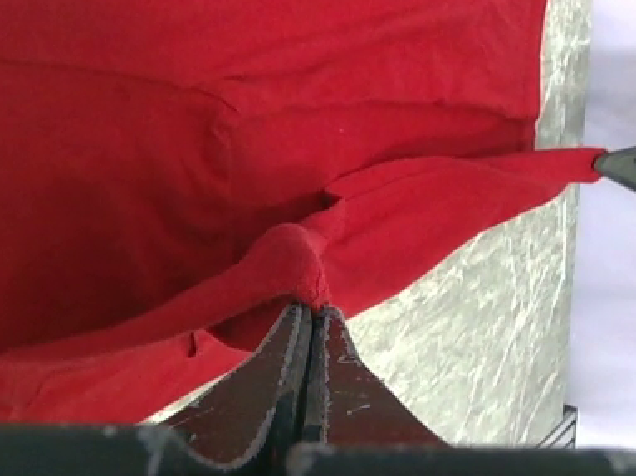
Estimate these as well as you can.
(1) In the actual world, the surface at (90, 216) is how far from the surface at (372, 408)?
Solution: Approximately 25.3 centimetres.
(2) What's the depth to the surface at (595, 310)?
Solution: Approximately 79.8 centimetres.
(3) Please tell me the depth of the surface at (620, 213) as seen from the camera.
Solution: Approximately 74.6 centimetres.
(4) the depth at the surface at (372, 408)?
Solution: Approximately 8.6 centimetres.
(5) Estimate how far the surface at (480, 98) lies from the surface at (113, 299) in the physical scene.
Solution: Approximately 34.9 centimetres.
